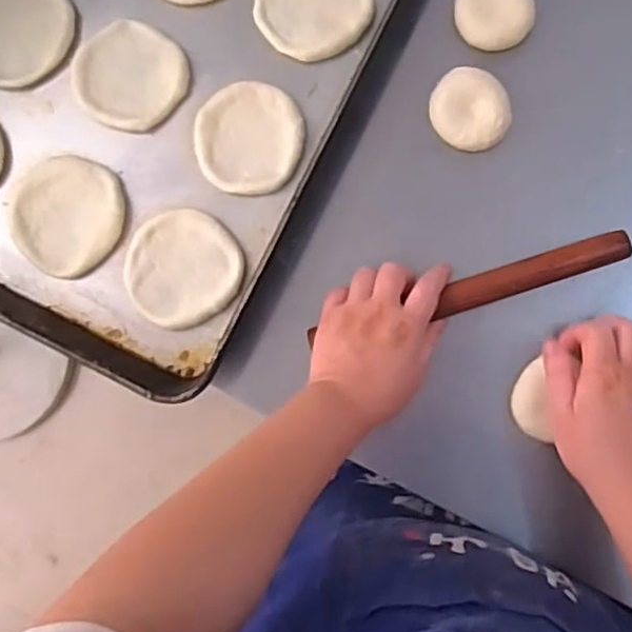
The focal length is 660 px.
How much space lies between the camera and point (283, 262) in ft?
1.948

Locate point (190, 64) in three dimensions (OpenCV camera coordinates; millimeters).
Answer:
(-112, -228, 599)

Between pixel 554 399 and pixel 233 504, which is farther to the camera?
pixel 554 399

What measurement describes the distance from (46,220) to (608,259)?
0.488 metres

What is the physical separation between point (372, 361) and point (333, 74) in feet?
0.859

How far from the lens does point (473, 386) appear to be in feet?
1.892

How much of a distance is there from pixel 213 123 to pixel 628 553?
46.9cm

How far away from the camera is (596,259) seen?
51.0 cm

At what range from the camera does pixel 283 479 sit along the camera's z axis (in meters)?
0.432

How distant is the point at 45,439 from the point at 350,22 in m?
1.115

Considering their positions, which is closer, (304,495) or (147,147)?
(304,495)

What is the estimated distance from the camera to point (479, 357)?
22.65 inches

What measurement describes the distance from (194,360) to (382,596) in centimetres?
27.0

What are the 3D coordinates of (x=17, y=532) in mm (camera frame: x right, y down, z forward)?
(-569, 415, 1400)

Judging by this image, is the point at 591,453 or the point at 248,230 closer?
the point at 591,453

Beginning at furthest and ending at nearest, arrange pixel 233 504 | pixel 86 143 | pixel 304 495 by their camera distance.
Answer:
pixel 86 143, pixel 304 495, pixel 233 504

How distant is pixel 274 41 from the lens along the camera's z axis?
1.901 ft

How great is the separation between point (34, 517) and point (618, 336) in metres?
1.252

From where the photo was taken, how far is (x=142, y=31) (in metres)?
0.601

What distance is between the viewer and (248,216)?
58.6cm

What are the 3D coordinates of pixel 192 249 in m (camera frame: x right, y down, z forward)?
(-0.105, -0.060, 0.589)

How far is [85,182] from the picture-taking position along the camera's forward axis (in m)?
0.614

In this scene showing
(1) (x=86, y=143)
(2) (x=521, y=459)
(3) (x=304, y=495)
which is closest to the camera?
(3) (x=304, y=495)
